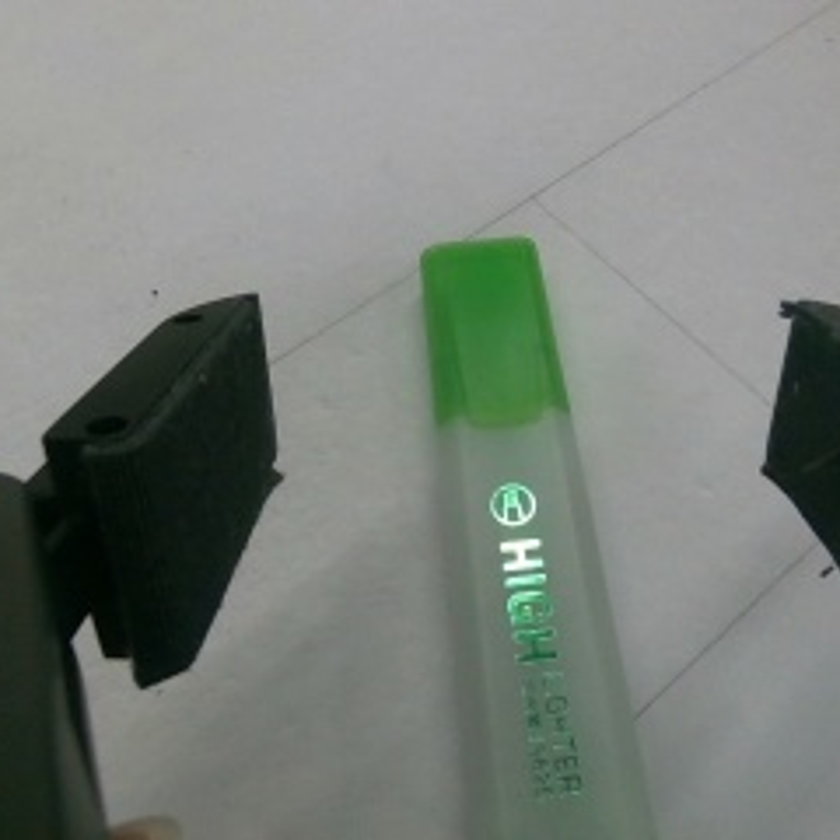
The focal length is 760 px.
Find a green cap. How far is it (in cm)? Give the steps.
Position in the image: (491, 337)
Opposite edges: (428, 340), (550, 326)
Apparent size = sqrt((550 - 428)^2 + (340 - 326)^2) = 123 px
Actual size: about 2.3 cm
Depth = focal length * actual size / apparent size = 760 * 2.3 / 123 = 14.2 cm
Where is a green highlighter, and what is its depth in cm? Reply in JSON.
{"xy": [558, 761], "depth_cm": 10.8}
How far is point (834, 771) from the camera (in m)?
0.12
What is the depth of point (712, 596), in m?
0.13
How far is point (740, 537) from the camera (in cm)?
13.6
